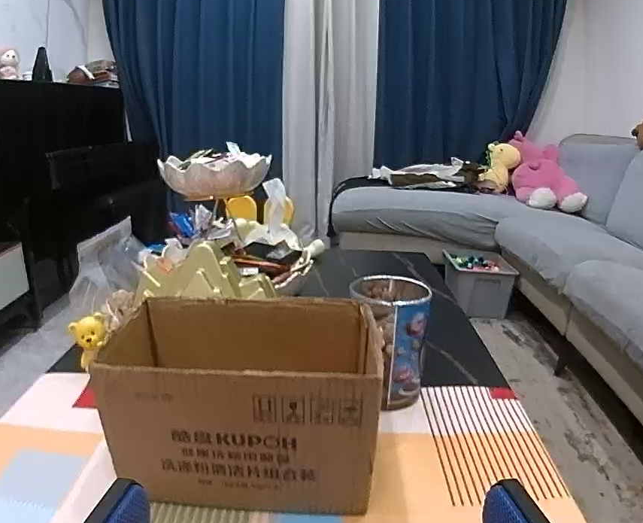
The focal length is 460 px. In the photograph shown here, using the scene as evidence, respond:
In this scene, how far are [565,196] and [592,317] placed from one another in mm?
1272

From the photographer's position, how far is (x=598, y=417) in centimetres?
115.2

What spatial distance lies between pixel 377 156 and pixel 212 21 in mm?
1352

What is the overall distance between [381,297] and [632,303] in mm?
800

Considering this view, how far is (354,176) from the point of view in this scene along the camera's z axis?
2868 mm

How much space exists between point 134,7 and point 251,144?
127.5cm

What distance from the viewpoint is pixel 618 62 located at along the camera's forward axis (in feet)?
7.198

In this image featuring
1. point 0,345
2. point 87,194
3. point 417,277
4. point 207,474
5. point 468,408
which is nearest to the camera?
point 207,474

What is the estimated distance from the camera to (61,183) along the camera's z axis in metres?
1.691

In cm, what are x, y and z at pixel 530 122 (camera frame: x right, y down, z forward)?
(135.5, -96.9, 275.8)

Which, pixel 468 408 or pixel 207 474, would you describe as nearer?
pixel 207 474

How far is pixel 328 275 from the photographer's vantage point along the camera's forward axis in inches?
41.64

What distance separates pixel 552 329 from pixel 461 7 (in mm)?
2074

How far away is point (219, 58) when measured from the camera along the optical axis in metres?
2.631

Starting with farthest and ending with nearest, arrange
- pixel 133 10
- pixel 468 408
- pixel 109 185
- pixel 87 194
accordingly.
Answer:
pixel 133 10, pixel 109 185, pixel 87 194, pixel 468 408

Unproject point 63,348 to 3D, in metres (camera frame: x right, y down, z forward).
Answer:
(-1.003, 0.298, 1.580)

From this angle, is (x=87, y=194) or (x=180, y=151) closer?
(x=87, y=194)

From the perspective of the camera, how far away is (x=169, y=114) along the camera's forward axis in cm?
273.6

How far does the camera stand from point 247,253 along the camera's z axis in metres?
0.802

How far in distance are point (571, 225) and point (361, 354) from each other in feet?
5.837

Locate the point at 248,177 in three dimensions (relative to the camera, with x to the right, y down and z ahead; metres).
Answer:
(-0.119, -0.142, 0.758)

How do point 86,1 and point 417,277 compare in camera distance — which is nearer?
point 417,277

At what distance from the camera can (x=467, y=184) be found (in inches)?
93.61
